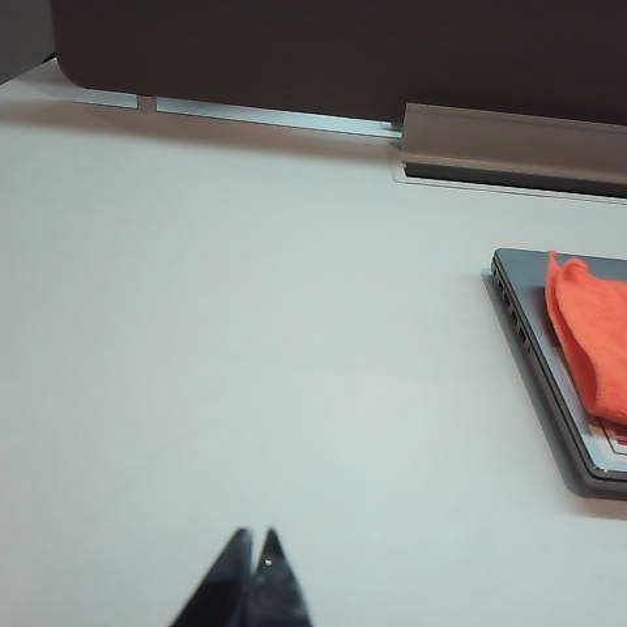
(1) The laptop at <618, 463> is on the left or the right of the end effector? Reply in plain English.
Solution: Measured against the claw, the laptop at <618, 463> lies right.
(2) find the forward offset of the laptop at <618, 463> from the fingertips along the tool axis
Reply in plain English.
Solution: Looking down the gripper's axis, the fingertips are behind the laptop at <618, 463> by 6.0 inches.
